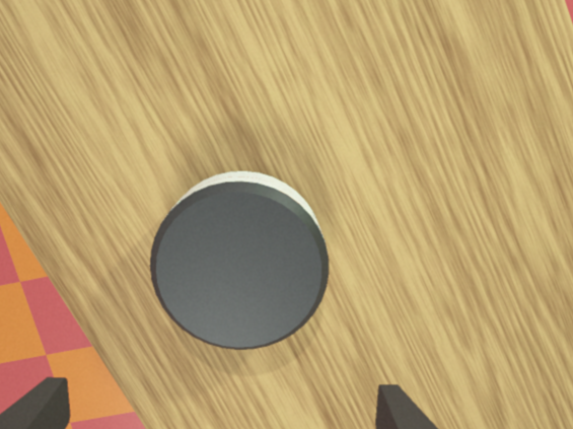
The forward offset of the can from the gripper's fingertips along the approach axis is 8.5 cm.
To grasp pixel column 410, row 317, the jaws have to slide right.
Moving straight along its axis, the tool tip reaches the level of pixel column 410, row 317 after 11.9 cm.
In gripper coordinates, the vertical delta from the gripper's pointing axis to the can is 0.5 cm up.
